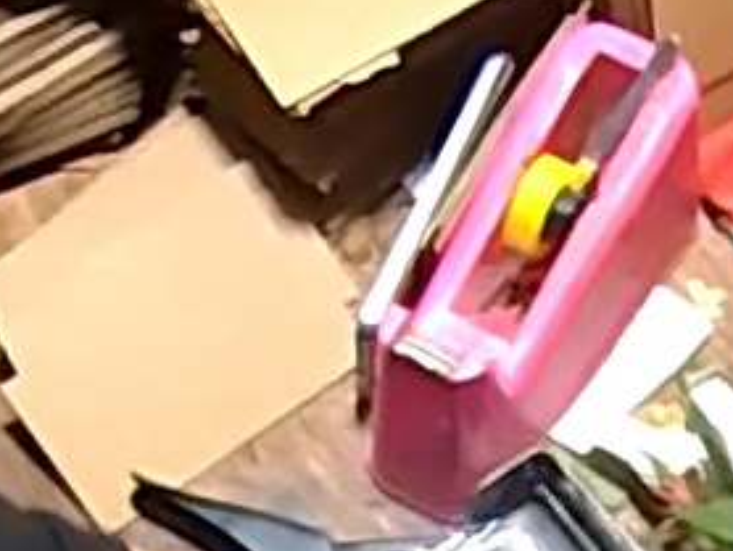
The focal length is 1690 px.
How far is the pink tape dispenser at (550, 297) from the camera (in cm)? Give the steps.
Edges: (646, 37), (401, 504)
Actual size ≈ 22.8 cm
Size in the image = √((646 − 401)² + (504 − 37)²) = 527 px
Depth = focal length × actual size ÷ size in the image = 1690 × 22.8 ÷ 527 = 73.1 cm
